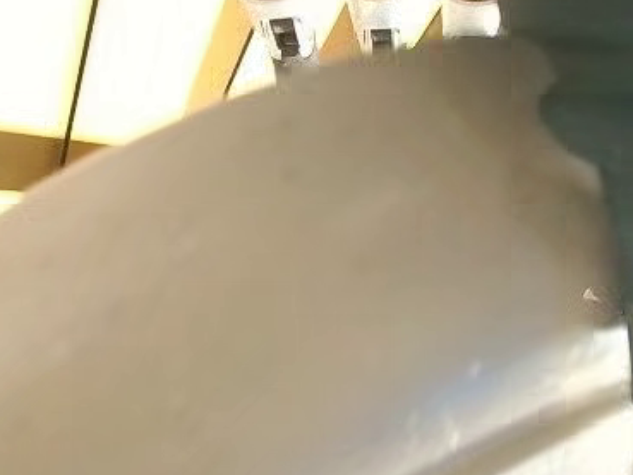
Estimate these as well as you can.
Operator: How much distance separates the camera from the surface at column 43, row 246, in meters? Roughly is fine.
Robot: 0.07 meters.
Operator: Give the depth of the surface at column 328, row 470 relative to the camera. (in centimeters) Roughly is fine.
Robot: Estimated at 7 centimeters.
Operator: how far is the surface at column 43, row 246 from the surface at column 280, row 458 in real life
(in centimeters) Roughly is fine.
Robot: I'd say 4 centimeters.
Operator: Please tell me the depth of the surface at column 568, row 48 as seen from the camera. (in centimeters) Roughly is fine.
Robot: 6 centimeters or so.
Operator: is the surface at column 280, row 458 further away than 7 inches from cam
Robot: No
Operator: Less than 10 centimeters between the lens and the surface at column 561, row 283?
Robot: Yes
